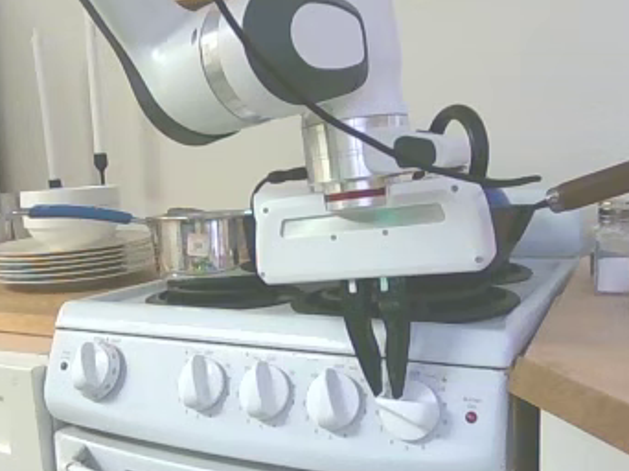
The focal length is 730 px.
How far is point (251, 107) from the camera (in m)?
0.504
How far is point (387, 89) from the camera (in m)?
0.556
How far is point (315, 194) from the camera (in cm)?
59.4
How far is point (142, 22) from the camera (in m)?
0.542
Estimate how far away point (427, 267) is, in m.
0.556
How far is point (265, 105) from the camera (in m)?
0.497
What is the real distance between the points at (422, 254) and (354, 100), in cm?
12.8
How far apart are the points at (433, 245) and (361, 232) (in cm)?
5.9
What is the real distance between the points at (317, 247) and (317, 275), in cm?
2.3
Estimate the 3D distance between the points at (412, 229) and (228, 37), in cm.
19.9
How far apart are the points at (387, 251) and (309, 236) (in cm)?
6.8
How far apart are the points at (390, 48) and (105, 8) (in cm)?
21.3
